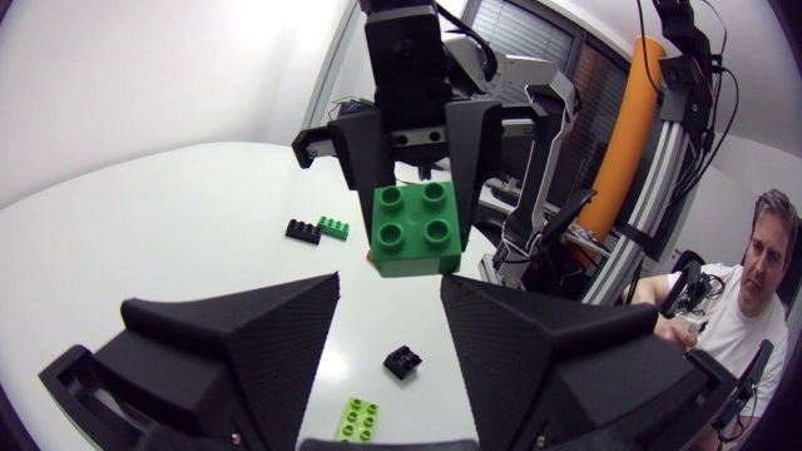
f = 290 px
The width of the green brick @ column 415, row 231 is 3.0 centimetres.
